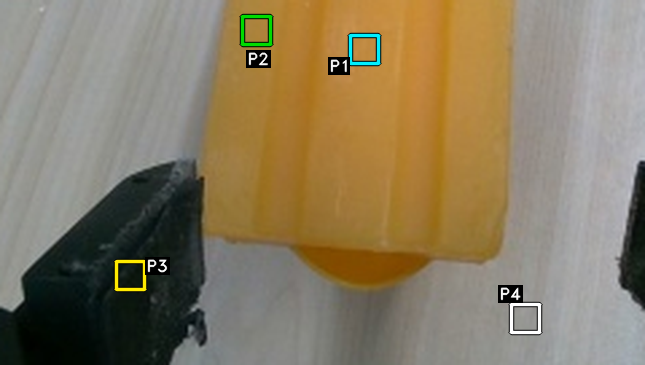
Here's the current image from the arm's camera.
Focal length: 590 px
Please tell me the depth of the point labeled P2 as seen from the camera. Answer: Estimated at 14.2 cm.
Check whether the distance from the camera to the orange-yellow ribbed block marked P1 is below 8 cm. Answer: no
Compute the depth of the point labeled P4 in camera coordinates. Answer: 20.0 cm from the camera.
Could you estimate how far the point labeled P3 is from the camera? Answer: About 7.2 cm.
